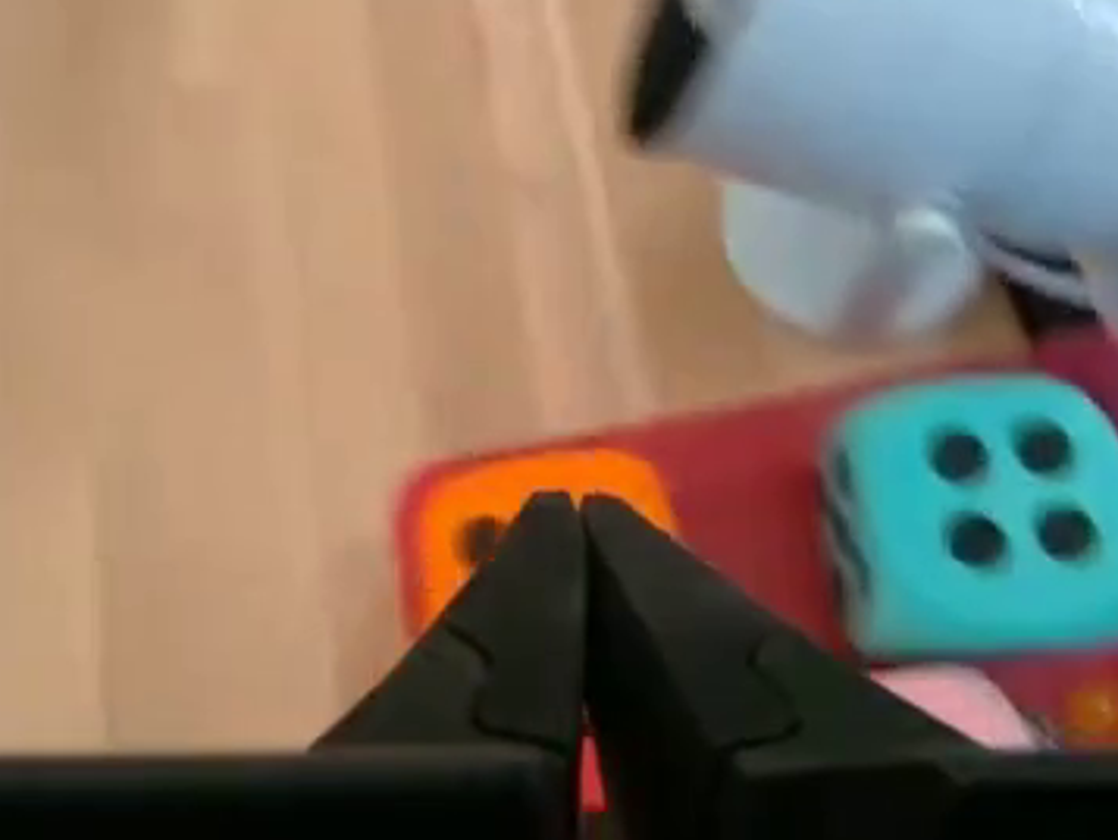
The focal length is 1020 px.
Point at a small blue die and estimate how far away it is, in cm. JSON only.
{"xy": [991, 540], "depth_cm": 30.0}
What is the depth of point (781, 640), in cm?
7.2
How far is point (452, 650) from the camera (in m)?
0.070
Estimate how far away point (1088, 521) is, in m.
0.293
